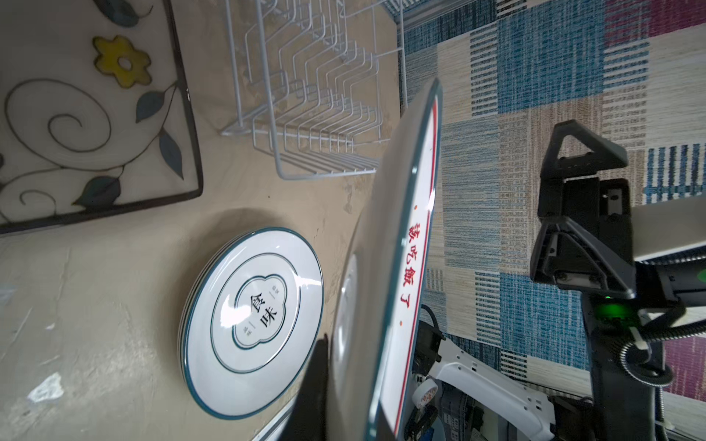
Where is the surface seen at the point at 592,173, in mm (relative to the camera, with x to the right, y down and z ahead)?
(264, -40, 259)

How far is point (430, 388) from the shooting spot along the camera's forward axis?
0.76m

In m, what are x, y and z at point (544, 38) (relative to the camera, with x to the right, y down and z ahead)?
(0.477, -0.387, 0.579)

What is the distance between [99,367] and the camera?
0.657 ft

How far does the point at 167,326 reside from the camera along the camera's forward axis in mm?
239

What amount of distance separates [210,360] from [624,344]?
1.474ft

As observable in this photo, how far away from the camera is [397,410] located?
0.09 metres

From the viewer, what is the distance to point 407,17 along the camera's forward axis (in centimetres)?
70.2

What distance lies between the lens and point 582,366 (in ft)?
2.00

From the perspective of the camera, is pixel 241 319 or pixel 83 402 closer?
pixel 83 402

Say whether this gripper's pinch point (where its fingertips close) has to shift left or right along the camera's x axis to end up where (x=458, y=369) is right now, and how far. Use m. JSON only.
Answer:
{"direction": "right", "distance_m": 0.219}

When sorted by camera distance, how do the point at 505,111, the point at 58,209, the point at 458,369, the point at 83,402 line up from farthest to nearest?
the point at 505,111, the point at 458,369, the point at 83,402, the point at 58,209

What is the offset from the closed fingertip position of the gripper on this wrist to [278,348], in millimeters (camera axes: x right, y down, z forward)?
(-86, 123, 244)

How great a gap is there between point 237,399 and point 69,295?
19.1cm

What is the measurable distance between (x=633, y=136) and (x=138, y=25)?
83.3 cm

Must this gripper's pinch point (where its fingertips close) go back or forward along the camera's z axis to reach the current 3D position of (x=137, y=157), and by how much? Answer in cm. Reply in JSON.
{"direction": "forward", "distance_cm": 9.7}

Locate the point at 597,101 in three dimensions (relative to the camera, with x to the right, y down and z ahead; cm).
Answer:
(56.0, -23.0, 53.9)

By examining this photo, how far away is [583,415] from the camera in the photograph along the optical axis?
402 mm

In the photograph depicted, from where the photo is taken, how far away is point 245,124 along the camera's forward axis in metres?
0.31

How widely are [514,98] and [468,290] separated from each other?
507mm

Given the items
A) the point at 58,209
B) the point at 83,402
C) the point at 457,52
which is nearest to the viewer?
the point at 58,209

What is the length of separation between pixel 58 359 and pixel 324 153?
37.1 centimetres

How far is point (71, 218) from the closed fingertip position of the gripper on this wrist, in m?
0.19

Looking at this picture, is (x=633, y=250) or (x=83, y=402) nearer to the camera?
(x=83, y=402)

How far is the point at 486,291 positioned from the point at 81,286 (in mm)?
825

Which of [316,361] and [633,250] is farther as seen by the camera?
[633,250]

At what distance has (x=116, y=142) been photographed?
0.18 meters
